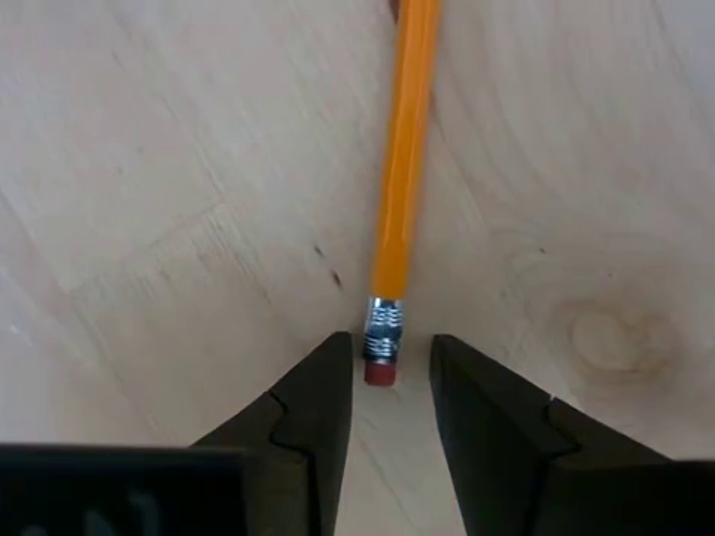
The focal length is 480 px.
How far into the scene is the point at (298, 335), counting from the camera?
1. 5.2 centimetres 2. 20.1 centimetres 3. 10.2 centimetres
3. 10.2 centimetres
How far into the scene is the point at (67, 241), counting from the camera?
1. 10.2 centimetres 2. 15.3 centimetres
1. 10.2 centimetres
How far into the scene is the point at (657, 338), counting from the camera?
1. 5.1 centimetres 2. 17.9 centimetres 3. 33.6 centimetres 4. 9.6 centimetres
4. 9.6 centimetres
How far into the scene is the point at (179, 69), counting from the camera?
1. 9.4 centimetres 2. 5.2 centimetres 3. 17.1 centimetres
1. 9.4 centimetres
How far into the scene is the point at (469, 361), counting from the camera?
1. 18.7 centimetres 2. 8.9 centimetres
2. 8.9 centimetres
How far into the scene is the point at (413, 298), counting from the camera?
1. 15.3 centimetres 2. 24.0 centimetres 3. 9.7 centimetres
3. 9.7 centimetres
